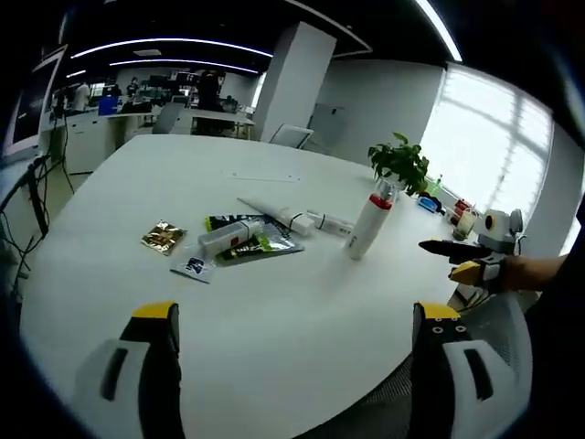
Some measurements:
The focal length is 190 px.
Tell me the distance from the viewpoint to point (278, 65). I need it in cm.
Its depth is about 225.9 centimeters.
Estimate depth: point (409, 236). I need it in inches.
Somewhere near 22.6 inches.
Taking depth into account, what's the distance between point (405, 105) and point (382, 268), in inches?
approx 110.3 inches
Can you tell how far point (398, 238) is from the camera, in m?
0.528 meters.
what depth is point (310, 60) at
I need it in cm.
Approximately 224.0 centimeters.
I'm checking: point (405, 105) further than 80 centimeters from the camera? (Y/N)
Y
